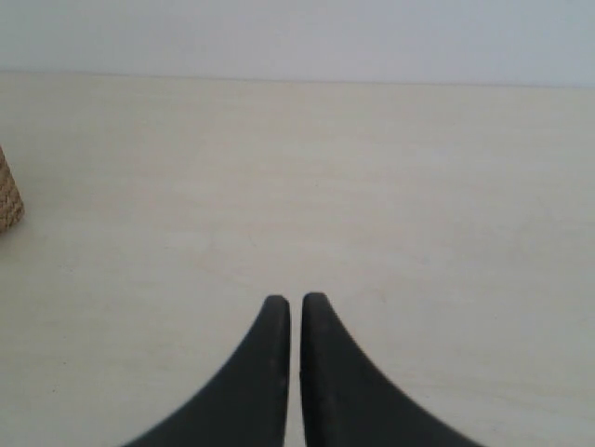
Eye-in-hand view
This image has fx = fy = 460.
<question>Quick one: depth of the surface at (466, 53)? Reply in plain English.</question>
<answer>About 60.7 centimetres.</answer>
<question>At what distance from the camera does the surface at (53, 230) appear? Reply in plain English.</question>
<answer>41.7 centimetres.</answer>
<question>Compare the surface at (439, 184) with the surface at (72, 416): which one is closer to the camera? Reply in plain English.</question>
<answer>The surface at (72, 416) is in front.</answer>
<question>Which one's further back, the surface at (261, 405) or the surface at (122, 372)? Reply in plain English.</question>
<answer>Probably the surface at (122, 372).</answer>
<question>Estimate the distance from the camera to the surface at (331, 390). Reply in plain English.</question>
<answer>That's 7.5 centimetres.</answer>
